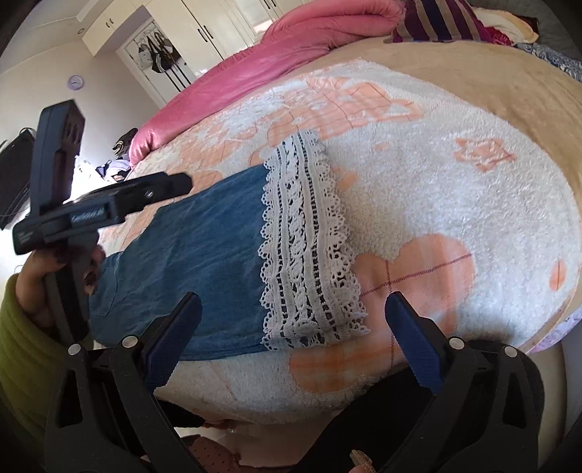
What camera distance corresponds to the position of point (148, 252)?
0.285 metres

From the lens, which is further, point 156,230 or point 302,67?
point 302,67

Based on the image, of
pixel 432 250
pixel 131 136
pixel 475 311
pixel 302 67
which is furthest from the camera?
pixel 131 136

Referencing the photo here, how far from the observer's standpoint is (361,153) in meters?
0.209

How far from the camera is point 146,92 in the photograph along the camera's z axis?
2.445 metres

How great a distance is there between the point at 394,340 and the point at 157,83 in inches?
154.02

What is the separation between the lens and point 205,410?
154 mm

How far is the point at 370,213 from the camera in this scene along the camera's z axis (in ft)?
0.522

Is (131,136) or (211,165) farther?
(131,136)

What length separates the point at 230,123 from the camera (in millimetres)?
515

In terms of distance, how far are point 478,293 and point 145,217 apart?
21.05 inches

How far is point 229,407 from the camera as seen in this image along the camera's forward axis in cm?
15.2

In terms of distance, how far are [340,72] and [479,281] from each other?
53.2 cm

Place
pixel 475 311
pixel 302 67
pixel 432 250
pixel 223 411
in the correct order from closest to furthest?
pixel 475 311 → pixel 432 250 → pixel 223 411 → pixel 302 67

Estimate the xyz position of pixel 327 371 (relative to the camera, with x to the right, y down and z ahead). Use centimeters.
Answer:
(2.4, 8.8, 12.7)

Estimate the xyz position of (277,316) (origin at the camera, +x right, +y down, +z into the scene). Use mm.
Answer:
(-9, 51, 140)

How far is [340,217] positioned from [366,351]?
0.089 metres

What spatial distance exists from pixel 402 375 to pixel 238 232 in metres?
0.181

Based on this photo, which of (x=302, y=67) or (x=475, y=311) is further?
(x=302, y=67)

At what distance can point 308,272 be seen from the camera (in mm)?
131

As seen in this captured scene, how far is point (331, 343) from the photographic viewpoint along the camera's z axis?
0.407 feet

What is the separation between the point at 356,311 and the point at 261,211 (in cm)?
13.0

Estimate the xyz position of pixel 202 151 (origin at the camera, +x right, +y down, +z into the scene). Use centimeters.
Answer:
(-20.7, -19.9, 47.7)
